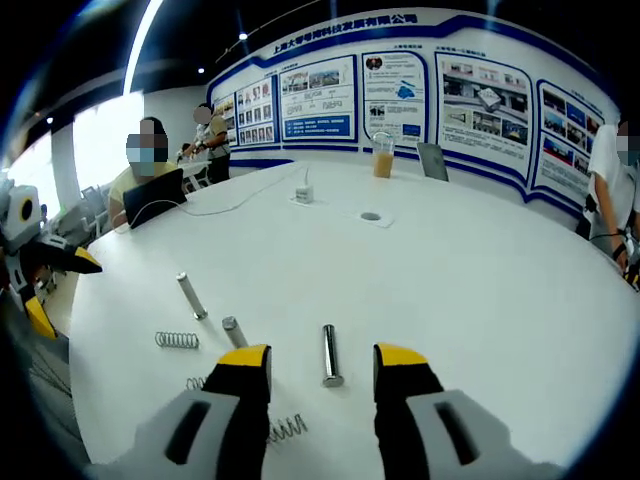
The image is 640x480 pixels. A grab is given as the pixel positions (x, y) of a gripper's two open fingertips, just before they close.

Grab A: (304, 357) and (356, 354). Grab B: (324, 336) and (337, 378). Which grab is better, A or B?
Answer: A

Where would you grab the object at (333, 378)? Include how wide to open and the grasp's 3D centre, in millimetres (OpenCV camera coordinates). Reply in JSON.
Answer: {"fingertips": [[311, 356], [349, 352]], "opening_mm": 33, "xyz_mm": [6, 92, 164]}

